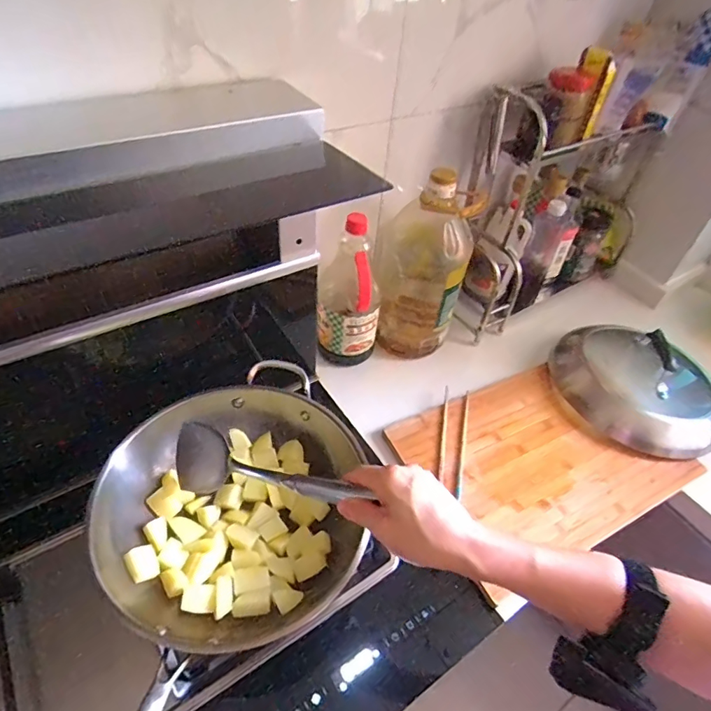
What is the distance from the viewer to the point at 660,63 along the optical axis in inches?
33.78

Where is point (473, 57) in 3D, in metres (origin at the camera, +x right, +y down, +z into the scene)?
(0.232, -0.588, 0.923)

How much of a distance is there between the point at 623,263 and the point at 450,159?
52.0 centimetres

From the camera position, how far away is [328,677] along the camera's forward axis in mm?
563

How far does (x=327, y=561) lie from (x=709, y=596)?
1.282 feet

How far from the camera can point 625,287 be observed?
1136 mm

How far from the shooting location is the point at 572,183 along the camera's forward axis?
0.947 metres

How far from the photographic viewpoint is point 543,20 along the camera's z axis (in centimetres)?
76.6

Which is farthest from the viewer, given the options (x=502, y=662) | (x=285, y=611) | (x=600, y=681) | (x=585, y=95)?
(x=502, y=662)

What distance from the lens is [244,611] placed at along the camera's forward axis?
53.8 centimetres

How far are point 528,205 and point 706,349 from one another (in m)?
0.591

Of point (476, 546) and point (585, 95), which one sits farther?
point (585, 95)

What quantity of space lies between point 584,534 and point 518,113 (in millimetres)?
680

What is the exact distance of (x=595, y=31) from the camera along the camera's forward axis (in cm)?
80.2

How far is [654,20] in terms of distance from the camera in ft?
2.831

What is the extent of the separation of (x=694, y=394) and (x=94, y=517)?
3.339 ft

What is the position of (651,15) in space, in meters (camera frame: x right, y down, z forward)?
(0.552, -0.636, 0.876)

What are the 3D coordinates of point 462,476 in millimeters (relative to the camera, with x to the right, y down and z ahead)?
(170, 192, 741)

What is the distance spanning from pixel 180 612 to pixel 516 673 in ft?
3.156

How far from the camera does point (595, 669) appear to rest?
1.195 feet

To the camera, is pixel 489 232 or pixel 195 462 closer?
pixel 195 462

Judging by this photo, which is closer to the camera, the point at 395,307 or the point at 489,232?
the point at 395,307

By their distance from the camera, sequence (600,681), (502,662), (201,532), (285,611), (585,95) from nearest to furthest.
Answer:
(600,681) → (285,611) → (201,532) → (585,95) → (502,662)
